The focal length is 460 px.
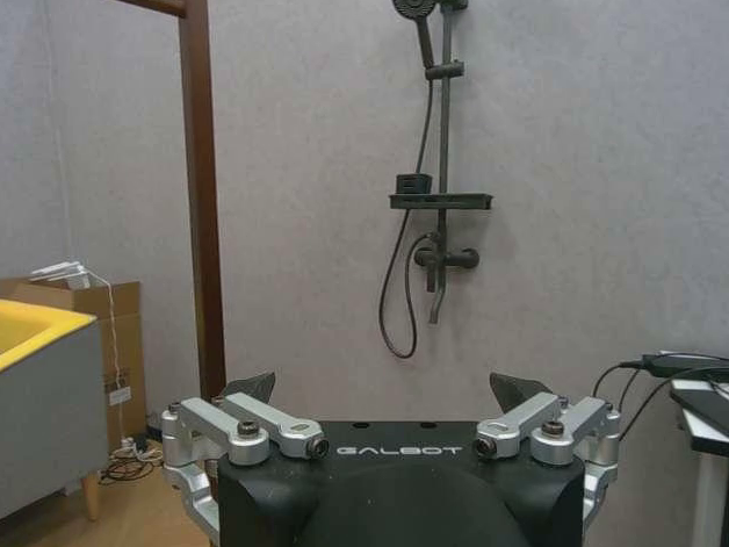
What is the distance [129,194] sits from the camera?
2.056 meters

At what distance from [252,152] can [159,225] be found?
610mm

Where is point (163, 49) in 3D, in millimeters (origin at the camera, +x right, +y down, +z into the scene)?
(-827, -921, 1851)

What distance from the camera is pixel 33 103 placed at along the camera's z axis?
2152 millimetres

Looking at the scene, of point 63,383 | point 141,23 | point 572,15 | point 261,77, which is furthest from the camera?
point 141,23

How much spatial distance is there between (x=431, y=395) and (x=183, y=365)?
1.154 m

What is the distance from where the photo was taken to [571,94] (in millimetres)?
1184

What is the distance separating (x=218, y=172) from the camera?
69.13 inches

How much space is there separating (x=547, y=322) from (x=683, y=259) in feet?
1.180

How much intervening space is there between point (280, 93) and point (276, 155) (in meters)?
0.213

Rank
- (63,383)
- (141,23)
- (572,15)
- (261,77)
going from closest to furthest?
(572,15) → (63,383) → (261,77) → (141,23)

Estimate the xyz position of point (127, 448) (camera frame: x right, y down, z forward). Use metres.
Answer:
(-1.089, 0.805, 2.053)

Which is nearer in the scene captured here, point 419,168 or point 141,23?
point 419,168

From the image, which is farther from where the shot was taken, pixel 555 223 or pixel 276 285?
pixel 276 285

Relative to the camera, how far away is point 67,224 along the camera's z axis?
231.2 cm

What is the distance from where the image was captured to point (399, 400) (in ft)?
4.996

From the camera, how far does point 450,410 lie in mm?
1442

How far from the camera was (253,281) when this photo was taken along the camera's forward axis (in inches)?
69.29

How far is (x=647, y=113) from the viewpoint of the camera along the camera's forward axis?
1113 millimetres

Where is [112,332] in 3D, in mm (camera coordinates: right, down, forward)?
(-1106, 260, 1968)

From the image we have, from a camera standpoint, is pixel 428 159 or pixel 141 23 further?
pixel 141 23

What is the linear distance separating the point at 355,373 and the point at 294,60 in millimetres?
1105

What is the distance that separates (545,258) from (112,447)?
1978mm
